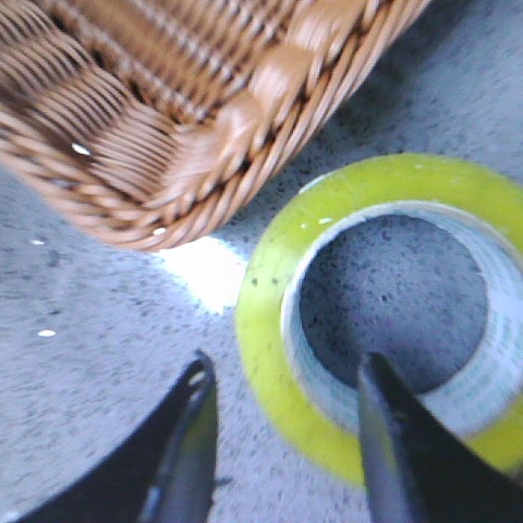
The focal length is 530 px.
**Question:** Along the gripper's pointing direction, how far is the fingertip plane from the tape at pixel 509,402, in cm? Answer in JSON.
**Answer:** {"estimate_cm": 4.6}

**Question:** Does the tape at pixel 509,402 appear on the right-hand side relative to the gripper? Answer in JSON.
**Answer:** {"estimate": true}

